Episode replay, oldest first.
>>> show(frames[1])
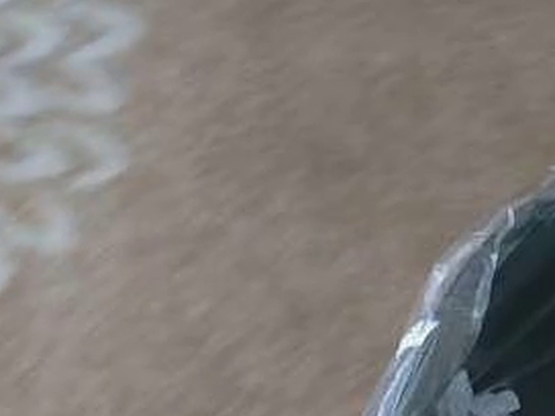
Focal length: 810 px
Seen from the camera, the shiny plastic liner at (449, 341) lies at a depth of eighteen centimetres.
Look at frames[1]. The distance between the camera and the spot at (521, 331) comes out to twenty-three centimetres.
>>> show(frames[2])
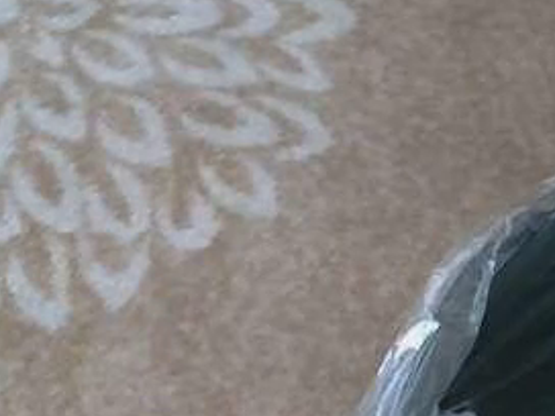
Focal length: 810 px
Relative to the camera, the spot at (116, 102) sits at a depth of fifty-one centimetres.
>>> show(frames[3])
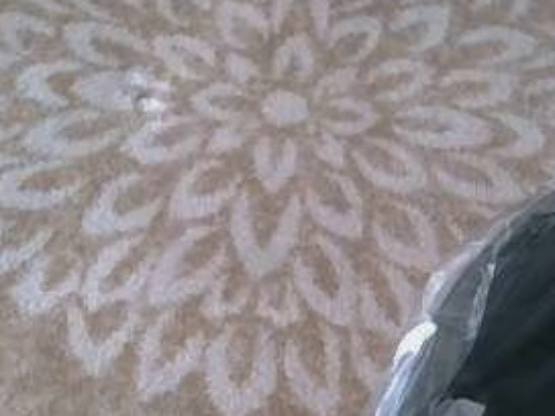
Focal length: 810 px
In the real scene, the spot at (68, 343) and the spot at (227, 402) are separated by ten centimetres, point to point.
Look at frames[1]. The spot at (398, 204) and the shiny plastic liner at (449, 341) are thirty-two centimetres apart.
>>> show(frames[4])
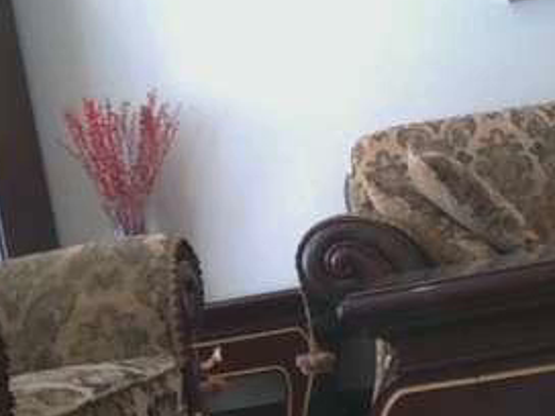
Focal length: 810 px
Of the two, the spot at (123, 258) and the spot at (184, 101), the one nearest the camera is the spot at (123, 258).
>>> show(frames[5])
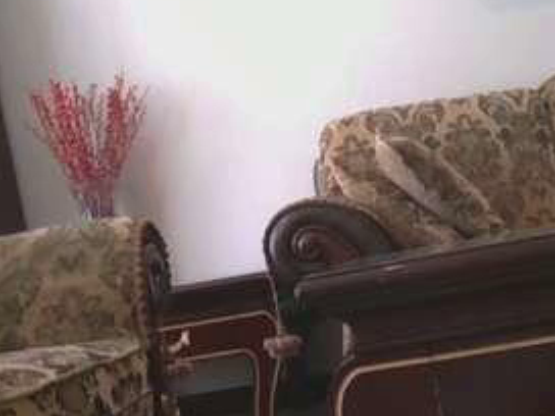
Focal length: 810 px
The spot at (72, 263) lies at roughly one hundred fifty centimetres from the camera.
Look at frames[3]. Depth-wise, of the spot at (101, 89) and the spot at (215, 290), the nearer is the spot at (215, 290).
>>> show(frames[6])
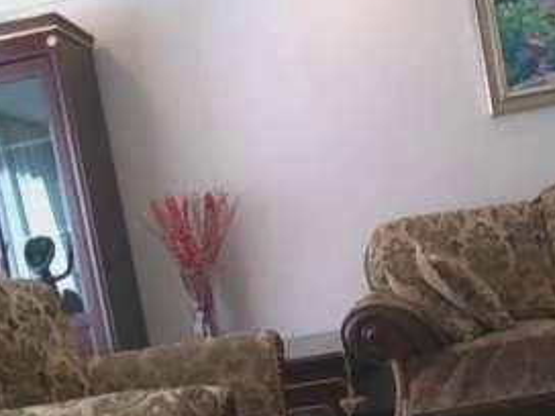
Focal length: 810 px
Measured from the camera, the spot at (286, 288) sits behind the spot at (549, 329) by ninety-nine centimetres.
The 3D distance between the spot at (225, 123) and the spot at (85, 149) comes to sixty-five centimetres.
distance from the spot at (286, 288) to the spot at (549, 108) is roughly one hundred forty-five centimetres
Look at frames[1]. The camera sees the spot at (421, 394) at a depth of seventeen centimetres.
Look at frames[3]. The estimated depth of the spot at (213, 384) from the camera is forty-five centimetres.
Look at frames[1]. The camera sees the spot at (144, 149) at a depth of fifty centimetres.
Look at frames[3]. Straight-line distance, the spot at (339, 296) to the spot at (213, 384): nine centimetres.
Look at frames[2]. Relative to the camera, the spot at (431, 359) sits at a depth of seventeen centimetres.
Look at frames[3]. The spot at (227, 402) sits forty-four centimetres from the camera.
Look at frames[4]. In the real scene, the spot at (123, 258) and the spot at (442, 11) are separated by one hundred seventy-six centimetres, point to point.
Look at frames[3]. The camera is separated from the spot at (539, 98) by fifty-seven centimetres.
